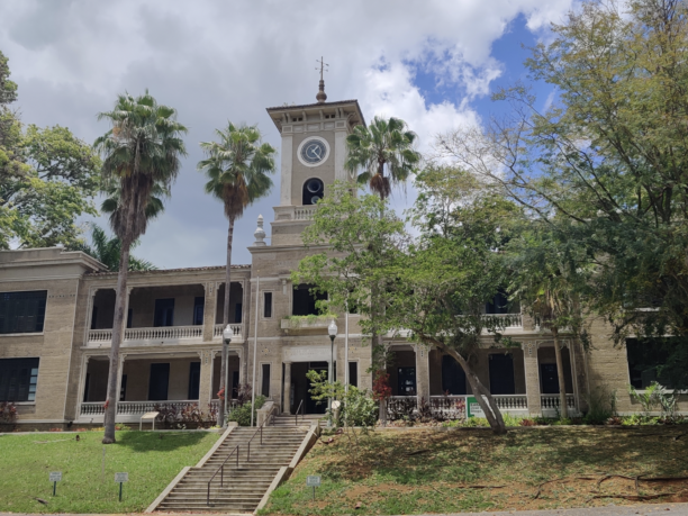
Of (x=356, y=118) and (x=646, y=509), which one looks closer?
(x=646, y=509)

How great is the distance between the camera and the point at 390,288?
23551 mm

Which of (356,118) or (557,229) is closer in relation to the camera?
(557,229)

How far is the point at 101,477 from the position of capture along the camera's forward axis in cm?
2091

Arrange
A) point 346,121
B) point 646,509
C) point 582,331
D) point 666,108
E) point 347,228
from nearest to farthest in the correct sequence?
point 646,509 → point 666,108 → point 347,228 → point 582,331 → point 346,121

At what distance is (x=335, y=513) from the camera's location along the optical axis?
17.0 m

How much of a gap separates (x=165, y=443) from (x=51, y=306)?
1205 cm

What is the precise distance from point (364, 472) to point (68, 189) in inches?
1143

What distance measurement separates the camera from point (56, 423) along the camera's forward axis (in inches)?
1223

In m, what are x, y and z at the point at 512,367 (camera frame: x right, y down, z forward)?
(7.94, 5.15, 31.24)

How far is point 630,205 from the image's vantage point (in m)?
21.4

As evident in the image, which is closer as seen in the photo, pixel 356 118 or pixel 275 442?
pixel 275 442

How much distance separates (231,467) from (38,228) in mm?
25722

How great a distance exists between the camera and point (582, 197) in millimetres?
20764

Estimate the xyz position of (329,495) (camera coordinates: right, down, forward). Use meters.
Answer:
(-0.39, 6.53, 18.17)

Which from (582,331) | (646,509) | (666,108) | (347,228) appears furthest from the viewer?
(582,331)

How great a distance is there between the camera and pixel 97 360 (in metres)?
34.7

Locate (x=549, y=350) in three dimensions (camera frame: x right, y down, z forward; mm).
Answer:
(9523, 4279, 30729)

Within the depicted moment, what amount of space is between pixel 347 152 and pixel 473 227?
39.7 ft

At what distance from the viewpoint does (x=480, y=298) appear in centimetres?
2352

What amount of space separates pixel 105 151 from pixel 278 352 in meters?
11.6

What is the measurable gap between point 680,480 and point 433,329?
8.59 metres

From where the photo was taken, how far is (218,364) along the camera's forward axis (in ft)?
108
